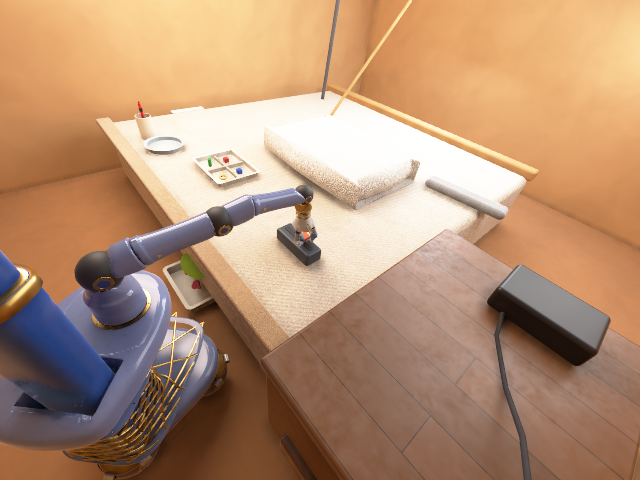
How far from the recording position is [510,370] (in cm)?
97.9

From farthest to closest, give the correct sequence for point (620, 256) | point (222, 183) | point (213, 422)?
point (620, 256) > point (222, 183) > point (213, 422)

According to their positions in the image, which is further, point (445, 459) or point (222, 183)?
point (222, 183)

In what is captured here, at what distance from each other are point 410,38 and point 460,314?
3.269 m

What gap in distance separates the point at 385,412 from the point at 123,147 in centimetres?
208.4

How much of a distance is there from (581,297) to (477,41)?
2.400m

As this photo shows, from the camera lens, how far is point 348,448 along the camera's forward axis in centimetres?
76.9

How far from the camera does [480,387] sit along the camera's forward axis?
92.6cm

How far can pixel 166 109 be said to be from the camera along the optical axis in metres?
2.551

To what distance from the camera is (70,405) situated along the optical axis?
2.322 ft

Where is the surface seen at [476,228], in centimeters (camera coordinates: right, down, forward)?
(103.8, -7.6, 194.5)

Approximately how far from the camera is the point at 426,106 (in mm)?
3357

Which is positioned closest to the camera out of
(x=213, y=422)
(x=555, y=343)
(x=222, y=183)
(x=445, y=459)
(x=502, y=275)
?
(x=445, y=459)

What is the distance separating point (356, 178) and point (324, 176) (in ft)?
0.625

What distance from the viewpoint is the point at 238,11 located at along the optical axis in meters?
2.492

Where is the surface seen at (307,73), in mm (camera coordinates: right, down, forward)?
(-140, -1863, 3281)

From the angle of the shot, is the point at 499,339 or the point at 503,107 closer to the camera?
the point at 499,339

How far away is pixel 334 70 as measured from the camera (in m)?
3.503

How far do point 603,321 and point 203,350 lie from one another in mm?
1487

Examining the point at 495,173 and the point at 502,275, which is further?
the point at 495,173

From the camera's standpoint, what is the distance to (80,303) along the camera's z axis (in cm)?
91.1

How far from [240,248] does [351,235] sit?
1.829 ft

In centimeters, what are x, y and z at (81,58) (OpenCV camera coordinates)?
(-164.7, -125.4, 202.6)
